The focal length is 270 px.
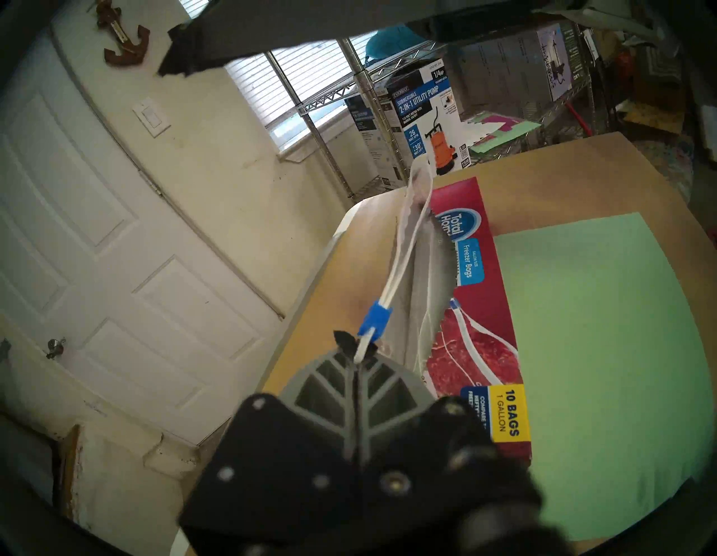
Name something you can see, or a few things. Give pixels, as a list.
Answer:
- clear ziplock bag (422, 279)
- zipper (374, 320)

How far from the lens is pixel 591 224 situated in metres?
0.247

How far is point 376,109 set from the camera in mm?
574

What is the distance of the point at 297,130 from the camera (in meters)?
1.026

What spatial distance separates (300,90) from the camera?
1.005 meters

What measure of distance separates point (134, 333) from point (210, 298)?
33.1 cm

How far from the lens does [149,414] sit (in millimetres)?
1079

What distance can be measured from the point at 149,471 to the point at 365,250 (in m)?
1.521

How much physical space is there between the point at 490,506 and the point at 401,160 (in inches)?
27.27

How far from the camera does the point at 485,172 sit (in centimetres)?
41.5

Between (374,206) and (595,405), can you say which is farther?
(374,206)

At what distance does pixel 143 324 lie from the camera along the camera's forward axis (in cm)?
96.4

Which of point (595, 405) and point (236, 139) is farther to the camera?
point (236, 139)

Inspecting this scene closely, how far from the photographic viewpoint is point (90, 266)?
2.646ft

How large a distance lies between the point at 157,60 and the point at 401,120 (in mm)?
788

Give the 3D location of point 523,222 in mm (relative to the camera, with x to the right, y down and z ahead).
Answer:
(191, -62, 299)

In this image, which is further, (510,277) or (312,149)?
(312,149)

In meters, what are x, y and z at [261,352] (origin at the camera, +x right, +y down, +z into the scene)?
(-0.455, 0.360, 1.266)
